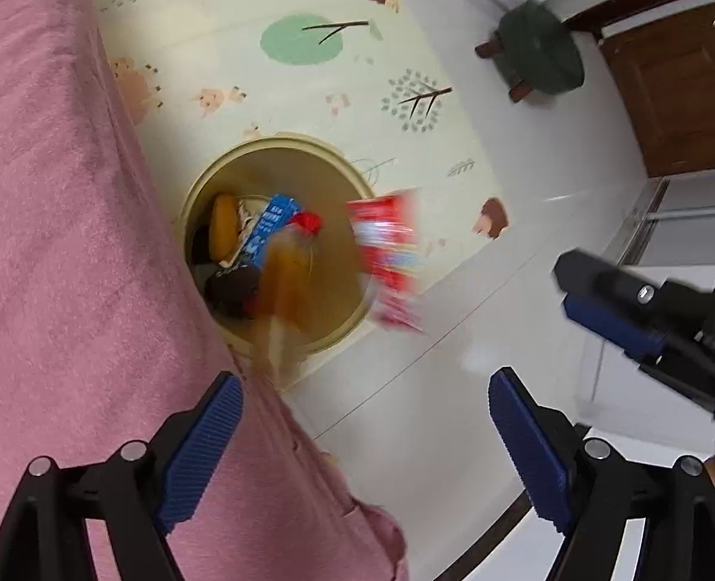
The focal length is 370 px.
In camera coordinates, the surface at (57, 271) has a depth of 140 mm.
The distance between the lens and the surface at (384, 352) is 844 mm.
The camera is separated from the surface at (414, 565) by 933 mm.
